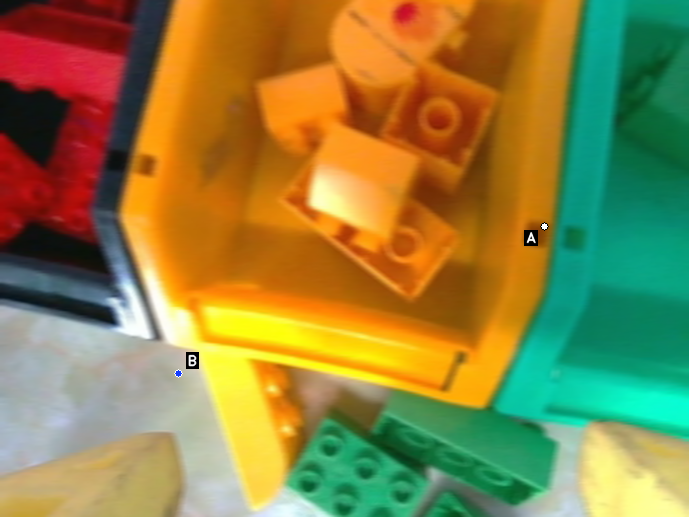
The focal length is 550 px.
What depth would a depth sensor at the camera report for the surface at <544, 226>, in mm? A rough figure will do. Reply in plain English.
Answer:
The surface at <544, 226> sits about 150 millimetres away.
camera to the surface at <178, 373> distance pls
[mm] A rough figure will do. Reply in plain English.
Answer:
244 millimetres from the camera.
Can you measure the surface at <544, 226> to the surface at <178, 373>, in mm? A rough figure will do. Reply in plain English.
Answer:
It's about 170 millimetres.
